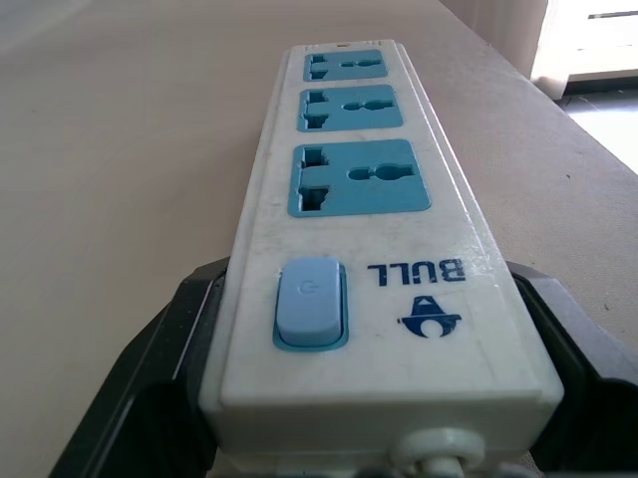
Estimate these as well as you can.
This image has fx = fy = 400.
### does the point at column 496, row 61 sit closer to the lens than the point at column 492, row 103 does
No

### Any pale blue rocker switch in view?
Yes

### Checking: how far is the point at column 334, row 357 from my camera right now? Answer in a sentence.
The camera sees the point at column 334, row 357 at a depth of 0.062 meters.

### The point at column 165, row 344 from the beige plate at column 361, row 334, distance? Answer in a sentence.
I'd need a view that shows the beige plate, and this one doesn't.

